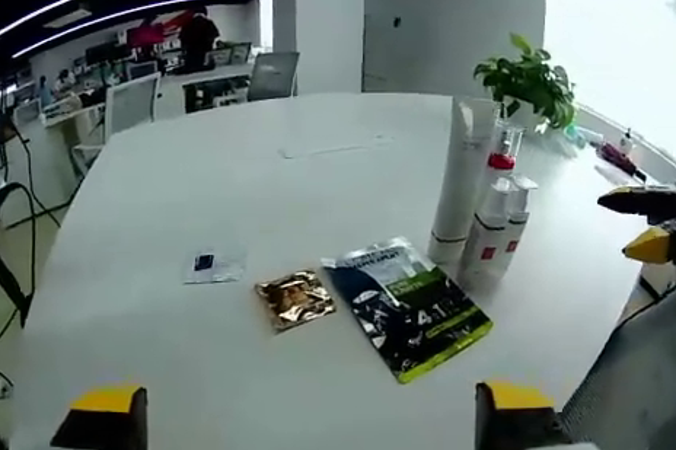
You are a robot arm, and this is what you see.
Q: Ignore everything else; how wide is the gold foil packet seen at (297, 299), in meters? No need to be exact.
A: approximately 0.06 meters
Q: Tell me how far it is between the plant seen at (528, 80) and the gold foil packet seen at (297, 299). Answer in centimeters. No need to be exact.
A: approximately 101 centimeters
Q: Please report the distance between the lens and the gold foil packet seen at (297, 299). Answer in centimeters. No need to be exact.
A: approximately 29 centimeters
